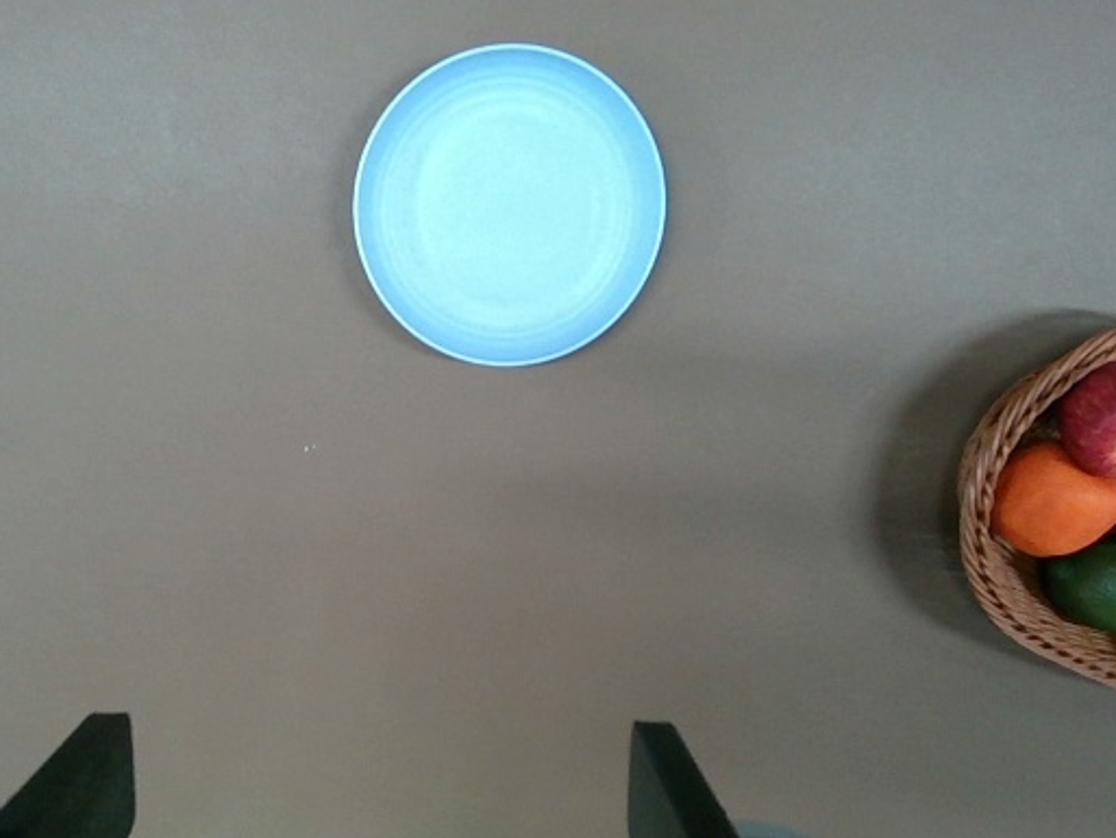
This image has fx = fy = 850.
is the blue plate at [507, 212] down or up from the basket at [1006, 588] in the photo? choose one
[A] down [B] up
B
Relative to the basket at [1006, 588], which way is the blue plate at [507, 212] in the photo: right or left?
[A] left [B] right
A
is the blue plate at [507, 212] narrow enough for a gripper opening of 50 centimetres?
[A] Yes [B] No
A
